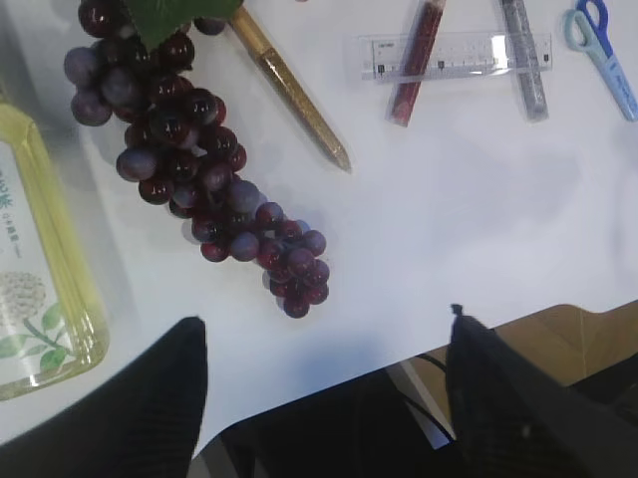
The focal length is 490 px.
> In this picture, the bottle is left of the gripper or right?
Left
> By how much should the gripper move forward to bring its tips level with the bottle?
About 10.6 centimeters
